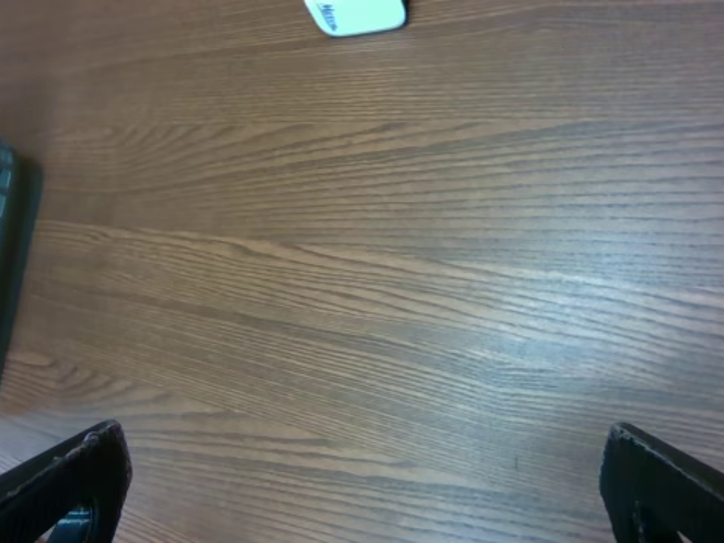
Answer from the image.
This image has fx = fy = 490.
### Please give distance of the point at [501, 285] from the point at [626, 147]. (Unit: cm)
The distance is about 13.8 cm.

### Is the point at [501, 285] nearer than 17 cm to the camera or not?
no

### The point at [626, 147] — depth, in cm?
36.1 cm.

